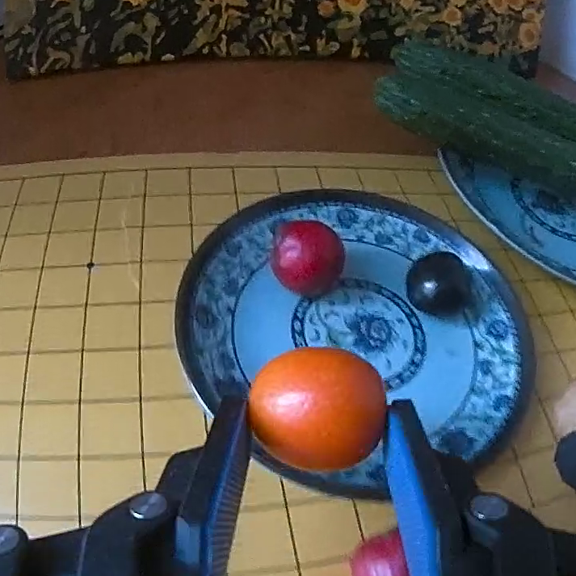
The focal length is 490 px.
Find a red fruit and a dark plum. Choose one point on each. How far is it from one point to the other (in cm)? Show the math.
Red fruit: at (307, 257), depth ≈ 19.1 cm
Dark plum: at (439, 283), depth ≈ 19.9 cm
Offset across the image ≈ 5.5 cm
Depth offset = 19.9 − 19.1 = 0.8 cm
Distance = √(offset across the image² + depth offset²) = √(5.5² + 0.8²) = 5.6 cm
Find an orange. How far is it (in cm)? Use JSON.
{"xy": [317, 408], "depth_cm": 10.8}
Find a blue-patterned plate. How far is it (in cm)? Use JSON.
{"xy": [212, 331], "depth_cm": 18.6}
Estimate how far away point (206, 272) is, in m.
0.20
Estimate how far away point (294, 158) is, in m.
0.28
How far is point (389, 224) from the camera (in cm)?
24.0
